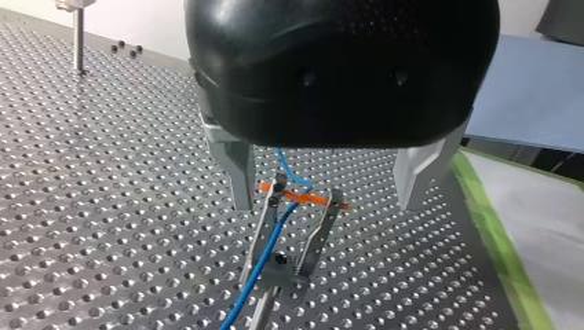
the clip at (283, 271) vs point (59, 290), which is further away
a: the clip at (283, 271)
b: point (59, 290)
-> b
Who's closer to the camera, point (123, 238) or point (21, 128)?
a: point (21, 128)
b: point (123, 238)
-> b
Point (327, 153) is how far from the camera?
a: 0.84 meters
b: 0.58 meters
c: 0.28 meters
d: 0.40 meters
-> b
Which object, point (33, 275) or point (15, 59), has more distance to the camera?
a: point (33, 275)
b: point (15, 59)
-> b
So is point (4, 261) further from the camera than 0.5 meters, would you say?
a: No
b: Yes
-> a
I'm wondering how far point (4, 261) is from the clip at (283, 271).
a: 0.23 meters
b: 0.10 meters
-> a
